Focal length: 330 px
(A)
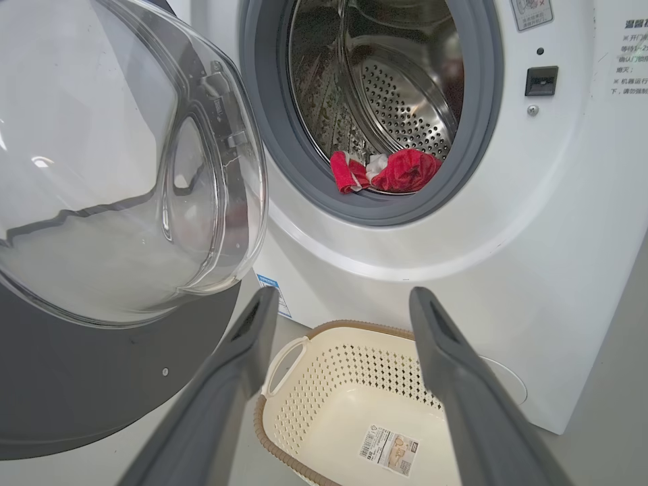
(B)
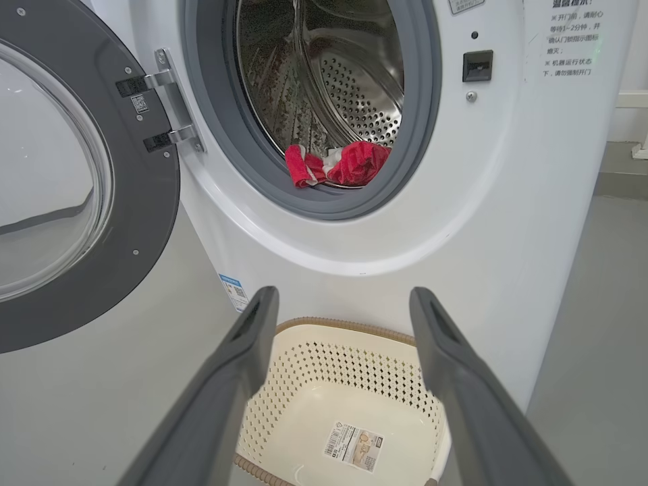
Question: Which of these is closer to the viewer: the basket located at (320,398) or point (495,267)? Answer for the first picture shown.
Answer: point (495,267)

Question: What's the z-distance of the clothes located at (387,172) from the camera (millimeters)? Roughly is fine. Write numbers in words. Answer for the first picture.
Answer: four hundred eighty millimetres

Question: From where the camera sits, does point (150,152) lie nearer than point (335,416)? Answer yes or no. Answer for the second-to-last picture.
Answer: yes

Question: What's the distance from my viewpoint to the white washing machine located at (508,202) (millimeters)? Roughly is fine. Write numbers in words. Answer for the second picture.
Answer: two hundred eighty-nine millimetres

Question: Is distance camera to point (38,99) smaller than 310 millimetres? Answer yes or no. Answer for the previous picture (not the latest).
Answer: yes

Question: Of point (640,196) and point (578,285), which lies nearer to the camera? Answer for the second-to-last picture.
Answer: point (640,196)

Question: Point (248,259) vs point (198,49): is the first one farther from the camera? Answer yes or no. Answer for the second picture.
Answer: yes

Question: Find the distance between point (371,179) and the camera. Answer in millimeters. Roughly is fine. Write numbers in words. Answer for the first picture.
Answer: five hundred fourteen millimetres

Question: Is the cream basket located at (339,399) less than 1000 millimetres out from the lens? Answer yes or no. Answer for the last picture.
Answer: yes

